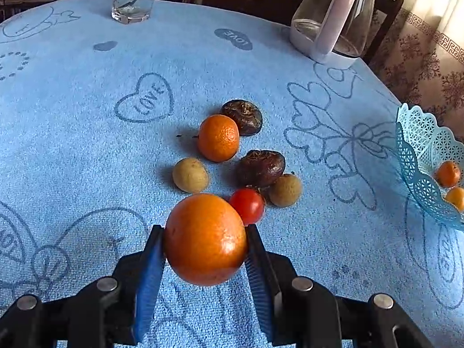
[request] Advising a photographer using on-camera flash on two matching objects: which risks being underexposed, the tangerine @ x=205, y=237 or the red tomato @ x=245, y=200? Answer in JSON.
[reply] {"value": "the red tomato"}
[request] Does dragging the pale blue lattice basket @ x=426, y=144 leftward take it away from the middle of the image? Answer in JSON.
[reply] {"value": "no"}
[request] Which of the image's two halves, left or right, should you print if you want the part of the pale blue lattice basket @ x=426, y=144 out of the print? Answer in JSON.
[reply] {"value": "left"}
